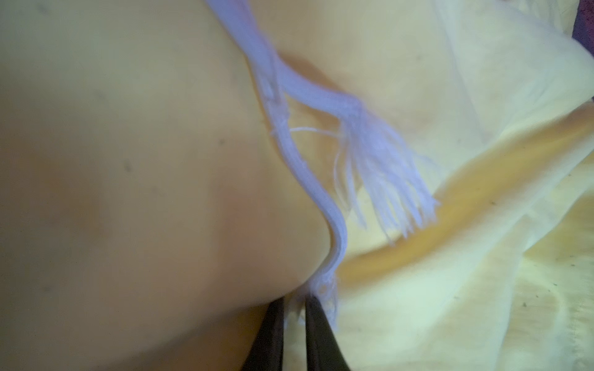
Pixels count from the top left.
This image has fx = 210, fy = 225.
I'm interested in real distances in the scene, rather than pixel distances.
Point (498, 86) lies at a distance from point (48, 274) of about 183 millimetres.
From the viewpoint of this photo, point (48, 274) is 58 millimetres away.
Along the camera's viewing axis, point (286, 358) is 87 millimetres out.
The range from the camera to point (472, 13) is 88 millimetres.
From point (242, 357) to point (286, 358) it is 18 millimetres.
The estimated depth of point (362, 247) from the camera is 103 millimetres.
